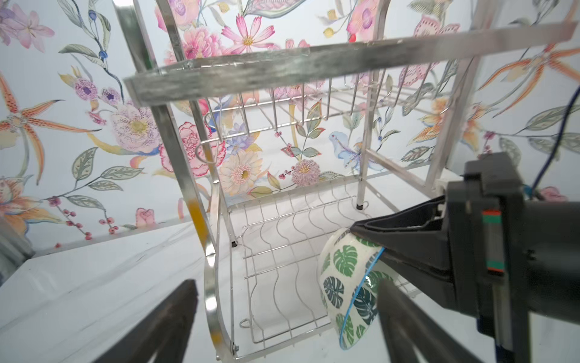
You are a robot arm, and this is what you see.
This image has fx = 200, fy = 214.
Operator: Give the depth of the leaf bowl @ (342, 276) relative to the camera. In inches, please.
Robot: 6.3
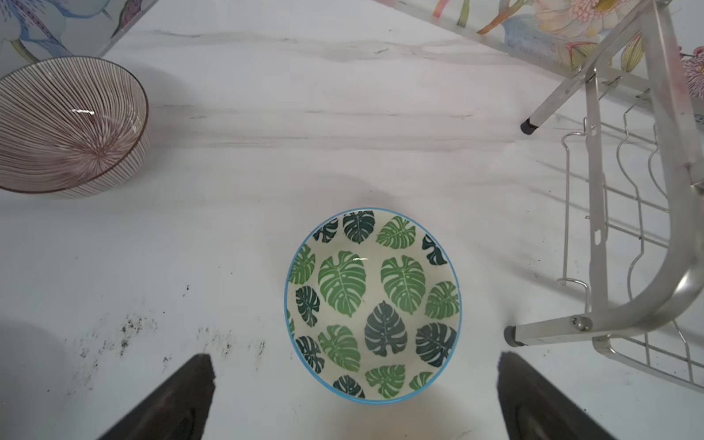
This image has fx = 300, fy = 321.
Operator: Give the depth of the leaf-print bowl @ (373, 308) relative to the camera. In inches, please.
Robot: 10.0
